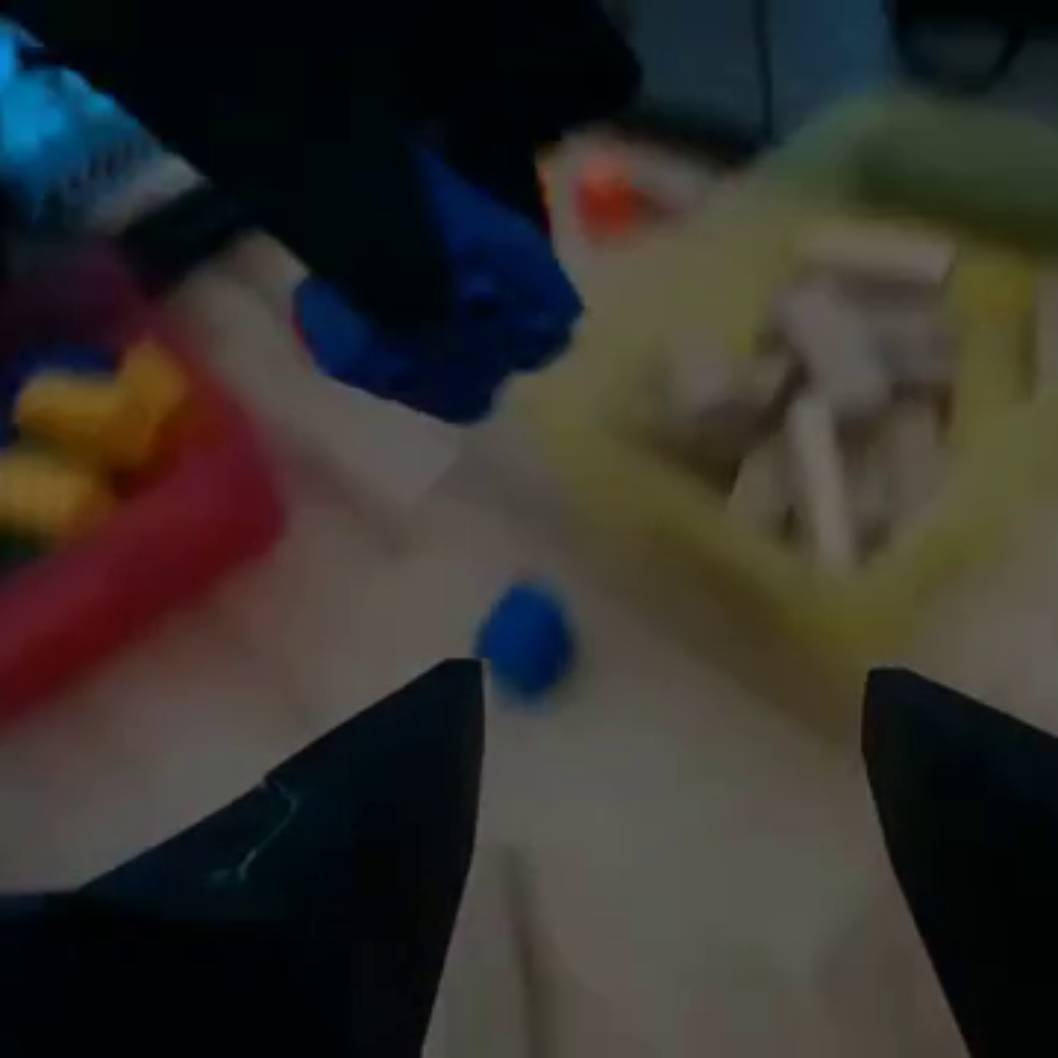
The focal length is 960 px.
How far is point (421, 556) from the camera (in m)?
0.430
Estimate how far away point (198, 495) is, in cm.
41.7
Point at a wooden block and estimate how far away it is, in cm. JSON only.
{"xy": [830, 336], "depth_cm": 39.8}
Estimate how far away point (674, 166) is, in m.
0.592
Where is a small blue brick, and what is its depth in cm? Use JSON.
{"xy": [521, 645], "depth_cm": 34.9}
